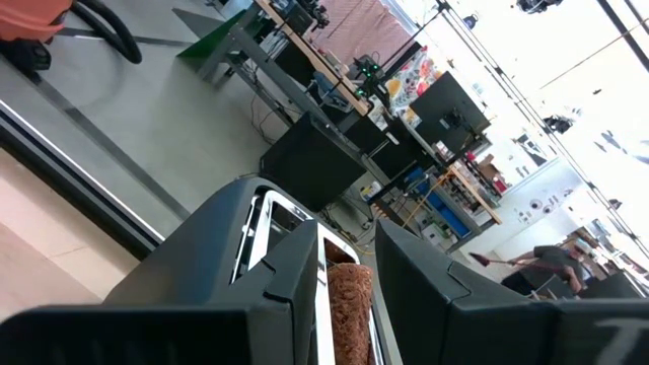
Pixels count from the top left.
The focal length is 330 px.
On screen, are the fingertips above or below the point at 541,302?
Above.
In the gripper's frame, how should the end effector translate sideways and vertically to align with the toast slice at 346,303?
0.2 cm to the right, then 8.3 cm down.
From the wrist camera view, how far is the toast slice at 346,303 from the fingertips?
10.5 cm.
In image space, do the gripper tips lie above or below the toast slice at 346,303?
Above.
